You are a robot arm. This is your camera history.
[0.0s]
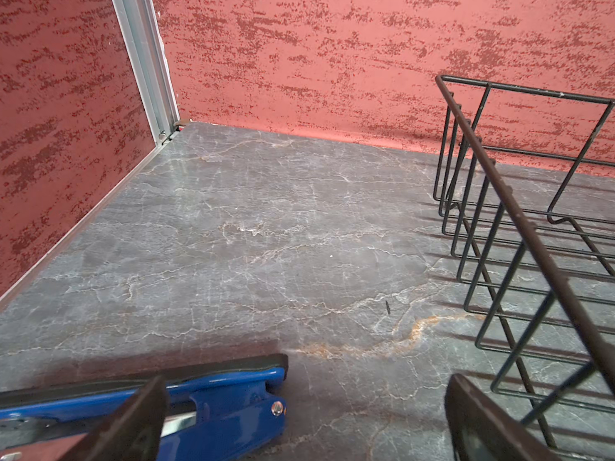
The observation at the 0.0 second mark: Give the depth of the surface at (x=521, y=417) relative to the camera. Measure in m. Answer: 0.174
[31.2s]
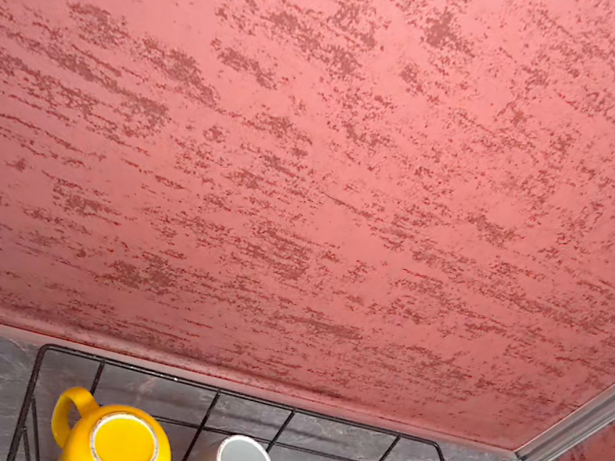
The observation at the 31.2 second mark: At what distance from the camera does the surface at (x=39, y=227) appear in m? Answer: 0.455
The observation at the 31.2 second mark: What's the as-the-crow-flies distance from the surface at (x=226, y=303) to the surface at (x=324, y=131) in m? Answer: 0.215
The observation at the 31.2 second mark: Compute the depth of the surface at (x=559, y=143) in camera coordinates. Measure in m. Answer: 0.492
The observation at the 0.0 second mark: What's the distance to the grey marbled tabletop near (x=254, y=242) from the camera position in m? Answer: 0.264
